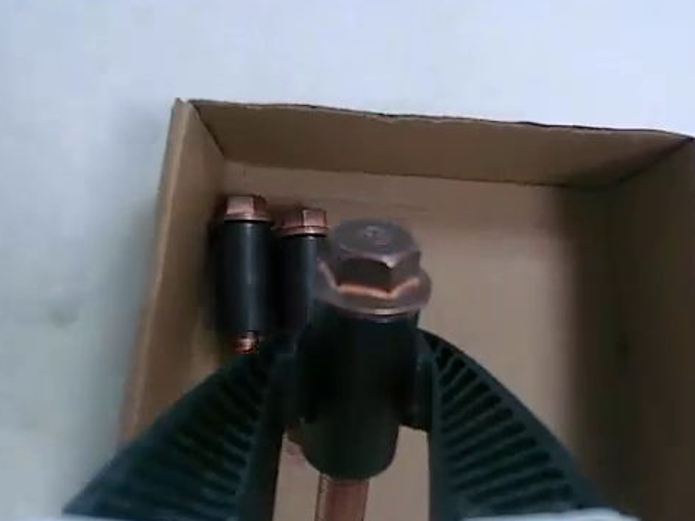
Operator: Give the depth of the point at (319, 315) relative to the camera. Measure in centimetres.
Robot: 12 centimetres.
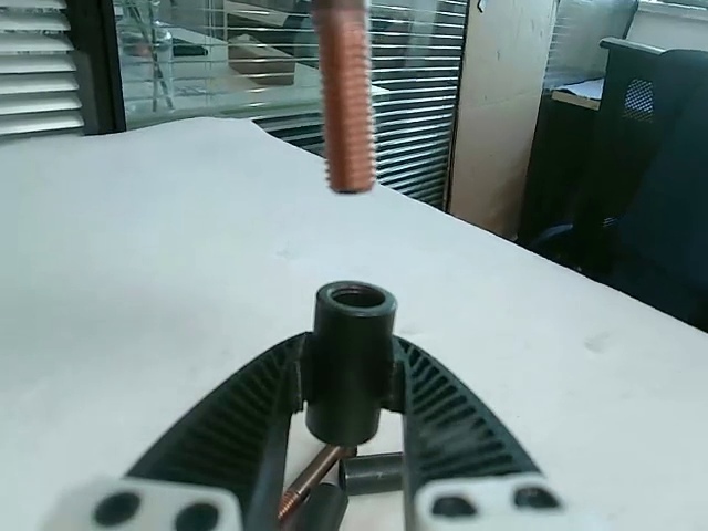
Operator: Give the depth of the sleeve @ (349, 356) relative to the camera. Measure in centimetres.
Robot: 13 centimetres.
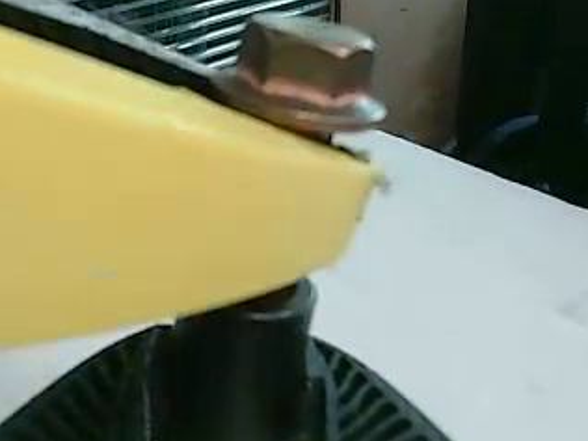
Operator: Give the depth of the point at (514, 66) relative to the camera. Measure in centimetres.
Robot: 225 centimetres.
